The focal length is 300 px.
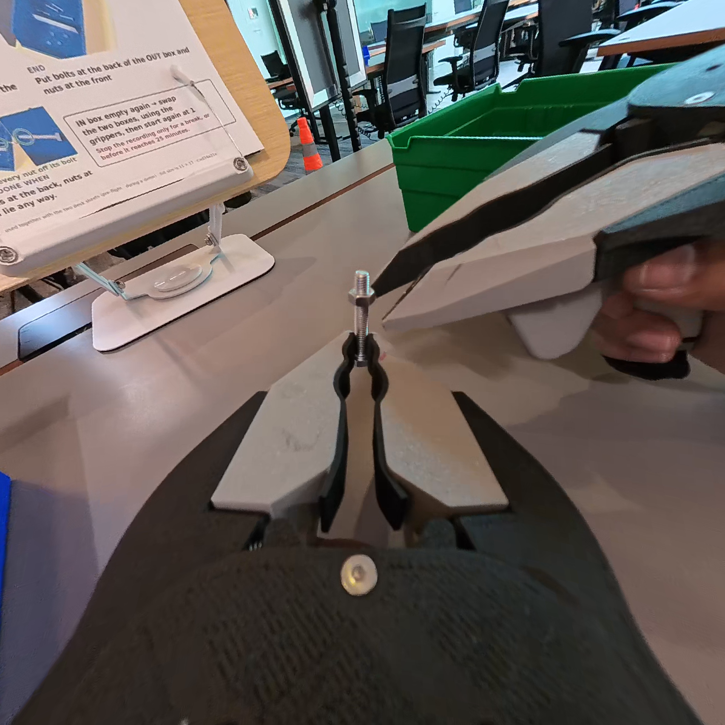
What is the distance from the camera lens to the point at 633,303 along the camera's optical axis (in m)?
0.129

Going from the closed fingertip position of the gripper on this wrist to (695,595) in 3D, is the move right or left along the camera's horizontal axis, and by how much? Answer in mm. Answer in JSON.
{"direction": "right", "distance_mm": 136}

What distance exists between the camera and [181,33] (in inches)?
10.69

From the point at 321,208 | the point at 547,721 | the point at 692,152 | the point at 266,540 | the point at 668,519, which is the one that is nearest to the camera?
the point at 547,721

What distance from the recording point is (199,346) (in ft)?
1.007

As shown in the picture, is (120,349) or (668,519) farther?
(120,349)

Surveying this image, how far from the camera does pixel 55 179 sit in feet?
0.782

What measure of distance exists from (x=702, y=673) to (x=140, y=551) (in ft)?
0.621

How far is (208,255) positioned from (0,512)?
0.347 m

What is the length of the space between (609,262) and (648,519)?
0.136 metres

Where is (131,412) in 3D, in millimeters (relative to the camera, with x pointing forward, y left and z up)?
(261, 198, -43)

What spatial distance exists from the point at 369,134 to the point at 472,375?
158.02 inches

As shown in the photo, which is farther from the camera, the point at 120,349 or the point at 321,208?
the point at 321,208

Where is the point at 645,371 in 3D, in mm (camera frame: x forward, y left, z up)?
(160, -149, -5)

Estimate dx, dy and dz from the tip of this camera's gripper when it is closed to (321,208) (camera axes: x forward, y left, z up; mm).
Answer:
(349, 66, 240)

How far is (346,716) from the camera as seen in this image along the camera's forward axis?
3.7cm

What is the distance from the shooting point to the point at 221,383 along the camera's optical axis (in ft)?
0.865

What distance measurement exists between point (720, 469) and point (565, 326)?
0.416 feet

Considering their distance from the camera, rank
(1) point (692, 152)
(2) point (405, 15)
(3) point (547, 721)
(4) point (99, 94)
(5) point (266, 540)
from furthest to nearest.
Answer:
(2) point (405, 15), (4) point (99, 94), (1) point (692, 152), (5) point (266, 540), (3) point (547, 721)

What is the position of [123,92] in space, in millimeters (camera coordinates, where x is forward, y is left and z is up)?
(255, 201, 227)

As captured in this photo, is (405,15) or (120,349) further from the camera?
(405,15)

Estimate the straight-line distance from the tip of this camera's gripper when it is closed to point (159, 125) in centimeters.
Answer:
28.7

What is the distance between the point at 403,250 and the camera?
0.406 ft

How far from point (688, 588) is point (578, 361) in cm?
12.6

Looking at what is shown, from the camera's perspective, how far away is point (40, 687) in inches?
1.66

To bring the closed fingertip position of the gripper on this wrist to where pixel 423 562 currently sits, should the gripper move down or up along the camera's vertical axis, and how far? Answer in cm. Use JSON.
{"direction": "down", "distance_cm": 4.8}

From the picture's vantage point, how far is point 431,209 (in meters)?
0.337
